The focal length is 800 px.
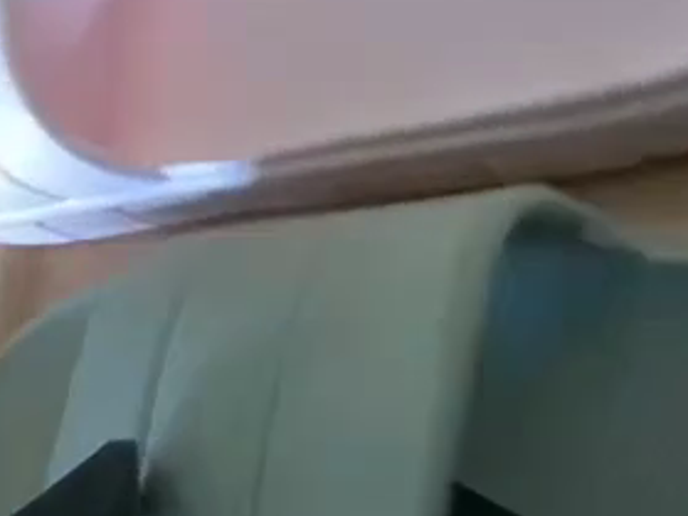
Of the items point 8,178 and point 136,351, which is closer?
point 136,351

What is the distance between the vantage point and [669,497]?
0.382 ft

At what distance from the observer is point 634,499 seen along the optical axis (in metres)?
0.117

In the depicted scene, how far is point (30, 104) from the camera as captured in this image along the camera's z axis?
142mm

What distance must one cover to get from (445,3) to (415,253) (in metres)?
0.067

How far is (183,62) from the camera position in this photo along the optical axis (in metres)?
0.158

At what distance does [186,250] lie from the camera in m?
0.116

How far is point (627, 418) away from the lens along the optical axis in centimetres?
11.9

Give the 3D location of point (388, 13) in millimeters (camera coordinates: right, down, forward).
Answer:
(7, -43, 151)

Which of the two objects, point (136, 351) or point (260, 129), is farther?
point (260, 129)

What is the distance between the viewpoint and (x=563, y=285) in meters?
0.122

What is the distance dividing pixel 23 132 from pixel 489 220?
0.092 metres

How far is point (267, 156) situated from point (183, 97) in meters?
0.023

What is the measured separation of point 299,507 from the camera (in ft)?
0.293

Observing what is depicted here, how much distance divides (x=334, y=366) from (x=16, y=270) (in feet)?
0.467

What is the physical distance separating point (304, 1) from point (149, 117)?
0.120 ft

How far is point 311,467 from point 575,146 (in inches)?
2.88

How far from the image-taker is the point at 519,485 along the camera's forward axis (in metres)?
0.117

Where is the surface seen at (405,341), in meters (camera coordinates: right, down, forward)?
(0.006, 0.009, 0.091)

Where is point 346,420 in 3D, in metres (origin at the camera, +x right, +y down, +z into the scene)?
(0.000, 0.018, 0.090)

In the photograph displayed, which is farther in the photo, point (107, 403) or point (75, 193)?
point (75, 193)
